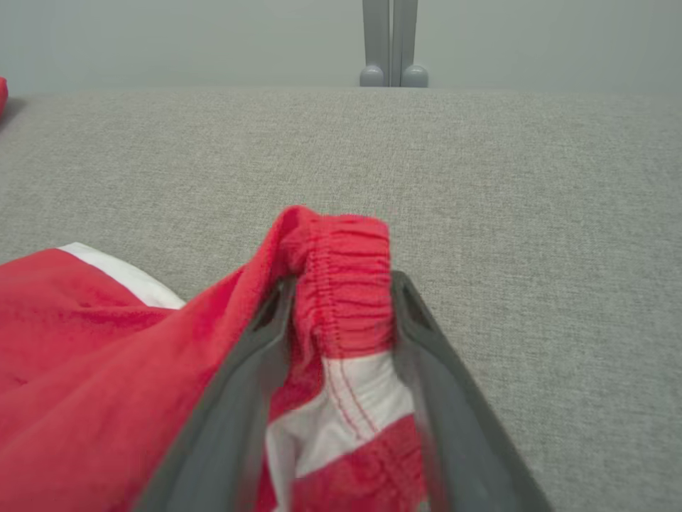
[request] Do you think the spot at (54, 131) or the spot at (127, 171) is closer to the camera?
[reply] the spot at (127, 171)
[request] Say the depth of the spot at (631, 243). (in centimeters)
[reply] 17.5 centimeters
[request] Is the spot at (108, 264) more in the foreground than the spot at (410, 325)? Yes or no?
[reply] no
[request] What is the distance between the camera and the spot at (557, 187) in centimeters?
[reply] 20.1 centimeters
